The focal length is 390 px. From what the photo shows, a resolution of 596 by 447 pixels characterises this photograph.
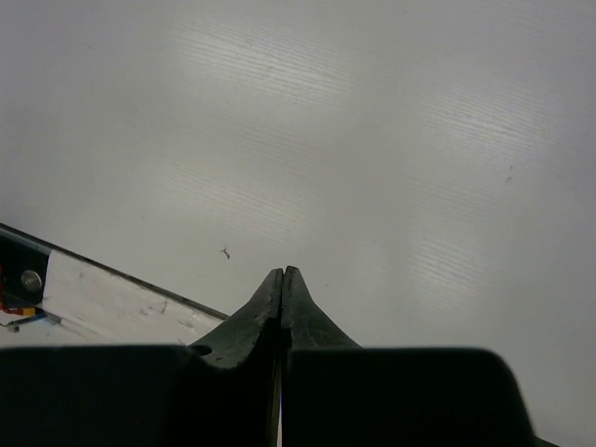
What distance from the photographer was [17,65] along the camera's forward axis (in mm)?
430

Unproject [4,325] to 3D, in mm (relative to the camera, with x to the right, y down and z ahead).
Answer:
(-397, 138, 518)

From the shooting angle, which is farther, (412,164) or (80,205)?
(80,205)

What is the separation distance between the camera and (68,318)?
19.31 inches

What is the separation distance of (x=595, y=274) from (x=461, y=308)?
0.122 metres

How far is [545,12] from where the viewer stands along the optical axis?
0.317m

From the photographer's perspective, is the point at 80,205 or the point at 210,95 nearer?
the point at 210,95

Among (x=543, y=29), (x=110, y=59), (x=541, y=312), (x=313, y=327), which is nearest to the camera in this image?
(x=313, y=327)

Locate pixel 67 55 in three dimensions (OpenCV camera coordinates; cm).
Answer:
(-24.9, -18.1, 41.4)

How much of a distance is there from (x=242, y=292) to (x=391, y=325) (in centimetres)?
16.5

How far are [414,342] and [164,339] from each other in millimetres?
290

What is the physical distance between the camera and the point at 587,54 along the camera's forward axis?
1.038 ft

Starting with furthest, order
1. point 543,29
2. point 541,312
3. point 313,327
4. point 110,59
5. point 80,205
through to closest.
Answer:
point 80,205, point 110,59, point 541,312, point 543,29, point 313,327

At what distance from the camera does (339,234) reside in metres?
0.393

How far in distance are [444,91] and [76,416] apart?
14.67 inches

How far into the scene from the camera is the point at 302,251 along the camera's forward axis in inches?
15.95

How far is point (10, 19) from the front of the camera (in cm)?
42.0

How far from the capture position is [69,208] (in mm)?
455

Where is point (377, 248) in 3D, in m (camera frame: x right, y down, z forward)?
(0.079, 0.026, 0.388)

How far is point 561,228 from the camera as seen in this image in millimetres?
348

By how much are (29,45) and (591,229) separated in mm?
598

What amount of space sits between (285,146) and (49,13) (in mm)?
292

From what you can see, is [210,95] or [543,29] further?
[210,95]
